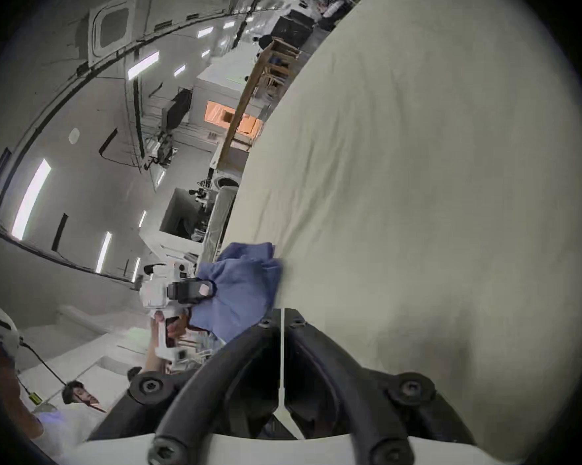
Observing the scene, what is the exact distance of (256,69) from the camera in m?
1.226

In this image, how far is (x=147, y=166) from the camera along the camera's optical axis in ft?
17.814

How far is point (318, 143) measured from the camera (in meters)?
0.273

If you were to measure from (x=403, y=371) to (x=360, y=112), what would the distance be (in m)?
0.253

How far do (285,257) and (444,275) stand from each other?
0.203 meters

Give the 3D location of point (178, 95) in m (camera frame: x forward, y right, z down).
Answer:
(4.760, -4.040, -5.007)

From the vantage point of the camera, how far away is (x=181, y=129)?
6.195m

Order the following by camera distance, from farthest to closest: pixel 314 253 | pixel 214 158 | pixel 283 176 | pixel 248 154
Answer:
pixel 248 154 > pixel 214 158 > pixel 283 176 > pixel 314 253

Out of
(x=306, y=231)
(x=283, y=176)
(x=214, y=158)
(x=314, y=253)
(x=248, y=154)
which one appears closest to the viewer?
(x=314, y=253)

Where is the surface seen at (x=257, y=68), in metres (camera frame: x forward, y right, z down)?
(1.217, -0.279, -1.455)

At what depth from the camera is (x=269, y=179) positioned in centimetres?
48.1

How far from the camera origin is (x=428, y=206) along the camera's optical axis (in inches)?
3.91

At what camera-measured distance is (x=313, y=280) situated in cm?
18.9

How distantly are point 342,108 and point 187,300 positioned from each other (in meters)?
0.440

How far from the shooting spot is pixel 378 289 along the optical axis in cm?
11.9

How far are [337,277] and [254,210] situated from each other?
0.416 meters

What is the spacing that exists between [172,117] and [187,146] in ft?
6.447

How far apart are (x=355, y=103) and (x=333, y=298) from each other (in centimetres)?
24.1

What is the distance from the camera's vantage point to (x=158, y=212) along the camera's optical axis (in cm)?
596.3

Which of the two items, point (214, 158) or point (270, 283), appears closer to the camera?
point (270, 283)

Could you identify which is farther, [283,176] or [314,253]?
[283,176]

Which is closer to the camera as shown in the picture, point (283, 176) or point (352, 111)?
point (352, 111)

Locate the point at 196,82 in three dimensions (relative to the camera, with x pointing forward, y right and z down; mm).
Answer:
(4758, -3361, -5441)
